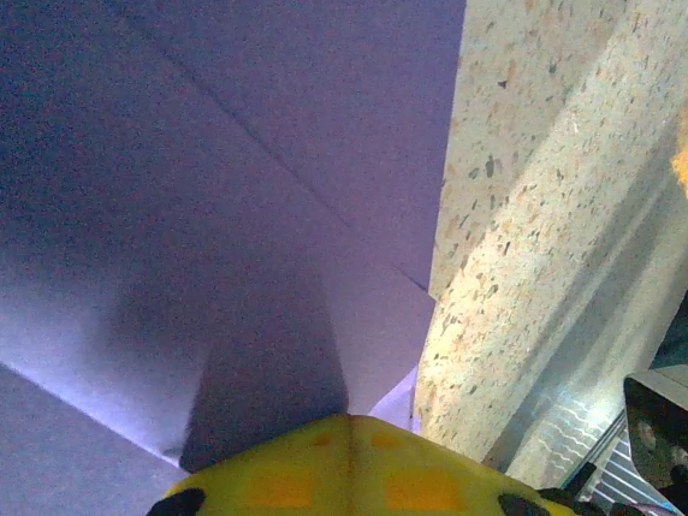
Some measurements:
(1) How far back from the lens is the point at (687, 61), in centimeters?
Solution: 17.2 cm.
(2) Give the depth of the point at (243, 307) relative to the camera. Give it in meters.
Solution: 0.063 m.
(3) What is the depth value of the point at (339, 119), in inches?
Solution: 2.5 in.
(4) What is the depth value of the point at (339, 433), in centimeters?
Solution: 8.0 cm.
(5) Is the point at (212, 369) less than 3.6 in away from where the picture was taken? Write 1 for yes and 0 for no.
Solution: 1
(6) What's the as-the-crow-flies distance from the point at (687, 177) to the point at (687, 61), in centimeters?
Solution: 12.0 cm.
